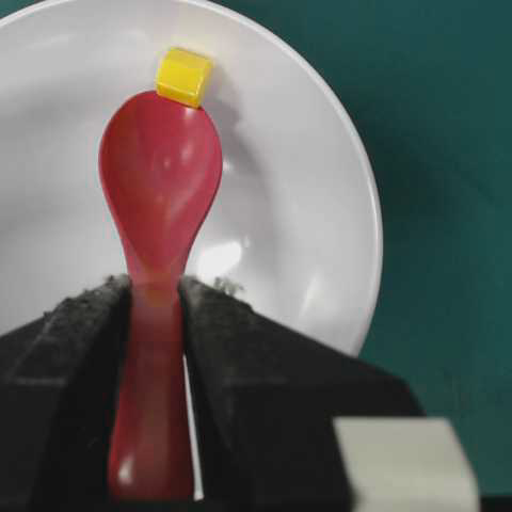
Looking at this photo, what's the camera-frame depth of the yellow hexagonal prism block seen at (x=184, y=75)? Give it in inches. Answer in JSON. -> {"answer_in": 8}
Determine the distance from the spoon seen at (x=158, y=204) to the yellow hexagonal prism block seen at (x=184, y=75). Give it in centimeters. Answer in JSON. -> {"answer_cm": 4}
